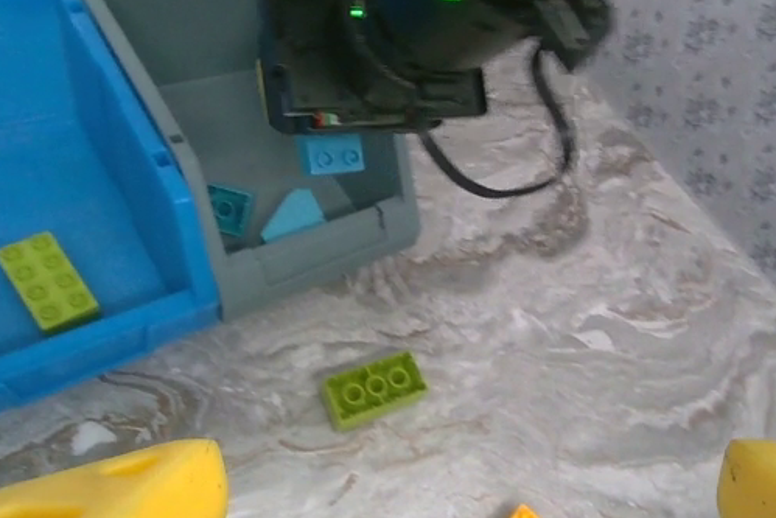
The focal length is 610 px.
If this photo were rotated a full 360 degrees, would the lime loose brick at x=372, y=389 end up to the right or left of the lime flat brick at x=47, y=277?
Right
If your gaze crosses the photo side to side and lands on the lime flat brick at x=47, y=277 later than the lime loose brick at x=372, y=389, which edge is it heading toward, left or right?
Left
